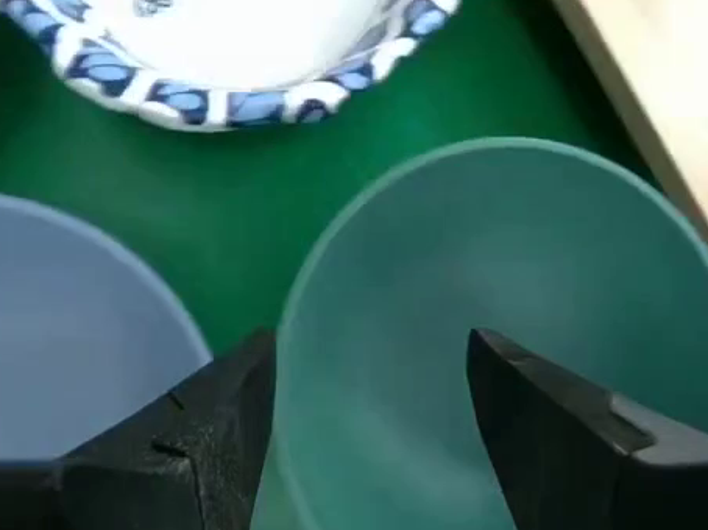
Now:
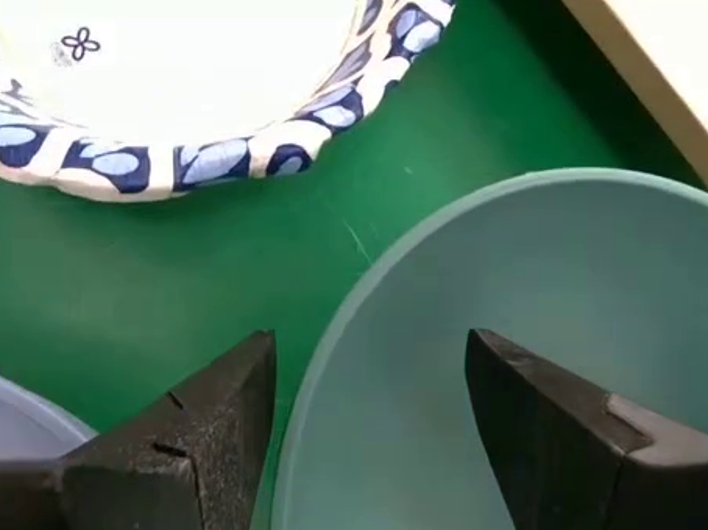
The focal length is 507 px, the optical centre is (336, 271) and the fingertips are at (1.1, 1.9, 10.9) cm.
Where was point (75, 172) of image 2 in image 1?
[154, 104]
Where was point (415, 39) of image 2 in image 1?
[423, 24]
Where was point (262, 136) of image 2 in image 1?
[295, 91]
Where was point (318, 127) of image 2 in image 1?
[338, 87]
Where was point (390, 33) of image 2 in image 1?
[403, 17]
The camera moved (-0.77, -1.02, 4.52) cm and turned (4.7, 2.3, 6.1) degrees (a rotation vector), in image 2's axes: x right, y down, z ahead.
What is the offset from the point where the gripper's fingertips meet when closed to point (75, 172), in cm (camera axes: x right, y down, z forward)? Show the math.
Same point in image 1: (154, 104)
Lens distortion: small
Without the rotation = (154, 104) rotated by (-4.7, -2.3, -6.1) degrees = (120, 168)
Disparity in x = 120 - 75 = 45 px
Pixels from centre = 120 - 336 = -216 px
Depth = (focal length * move right - pixels from centre * move ahead) / disparity = (507 * (-0.77) - (-216) * 4.52) / 45 = (-390.39 - (-976.32)) / 45 = 585.93 / 45 = 13.0 cm
Right of the camera = (x - centre x) * depth / focal length = (75 - 336) * 13.0 / 507 = -6.7 cm
Down from the camera = (y - centre y) * depth / focal length = (172 - 271) * 13.0 / 507 = -2.5 cm
From the fingertips = (right, down, depth) - fingertips = (-6.7, -2.5, 13.0) - (1.1, 1.9, 10.9) = (-7.8, -4.4, 2.1) cm
Would closing now pinch that exact spot? no
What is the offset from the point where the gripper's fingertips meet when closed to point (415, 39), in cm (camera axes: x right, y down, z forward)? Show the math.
Same point in image 1: (423, 24)
Lens distortion: small
Without the rotation = (423, 24) rotated by (-4.7, -2.3, -6.1) degrees = (376, 68)
Disparity in x = 376 - 415 = -39 px
Pixels from centre = 376 - 336 = 40 px
Depth = (focal length * move right - pixels from centre * move ahead) / disparity = (507 * (-0.77) - 40 * 4.52) / (-39) = (-390.39 - 180.8) / (-39) = -571.19 / (-39) = 14.6 cm
Right of the camera = (x - centre x) * depth / focal length = (415 - 336) * 14.6 / 507 = 2.3 cm
Down from the camera = (y - centre y) * depth / focal length = (39 - 271) * 14.6 / 507 = -6.7 cm
From the fingertips = (right, down, depth) - fingertips = (2.3, -6.7, 14.6) - (1.1, 1.9, 10.9) = (1.2, -8.6, 3.7) cm
Would closing now pinch that exact spot? no
